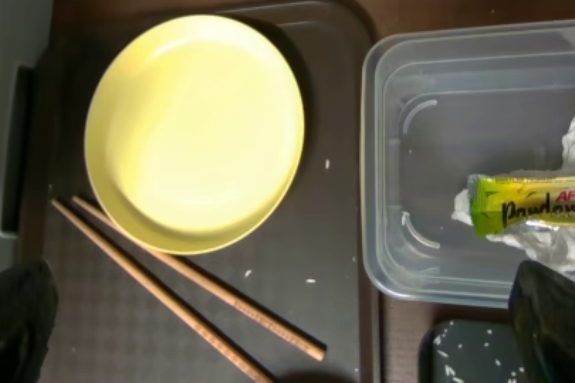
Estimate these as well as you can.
Would the hand remain short of the chopstick near (226,348) following a 11 centimeters forward move along its axis?
A) No
B) Yes
B) Yes
How far must you still advance to be level with the plate near (193,121)?
A) 53 centimeters
B) 7 centimeters
C) 14 centimeters
D) 27 centimeters
D) 27 centimeters
Looking at the image, how far left or right of the fingertips is the chopstick near (226,348)?
A) right 4 centimeters
B) left 4 centimeters
B) left 4 centimeters
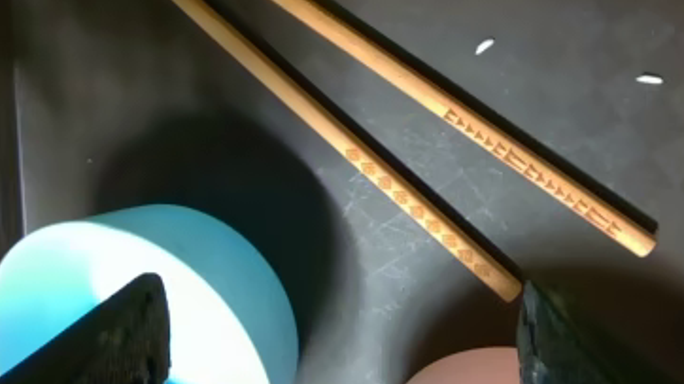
Would the hand remain short of the chopstick near (609,220) following a 18 centimeters forward move along its axis?
A) No
B) Yes
A) No
How far must you still advance to be level with the light blue bowl near (74,260)?
A) 27 centimeters
B) 12 centimeters
B) 12 centimeters
Looking at the image, how far left or right of the fingertips is the light blue bowl near (74,260)?
A) right 11 centimeters
B) left 11 centimeters
B) left 11 centimeters
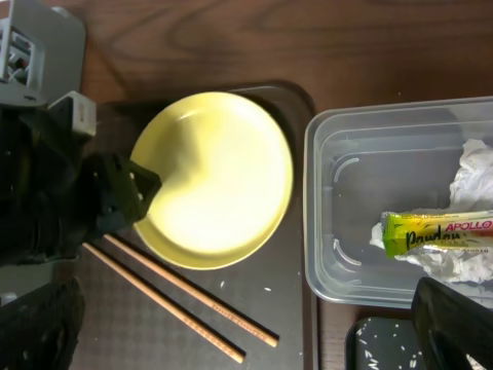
Would the hand remain short of the chopstick near (222,344) following a 8 centimeters forward move along its axis?
A) Yes
B) No
A) Yes
Looking at the image, how far left or right of the fingertips is the chopstick near (222,344)?
A) left 2 centimeters
B) right 2 centimeters
A) left 2 centimeters
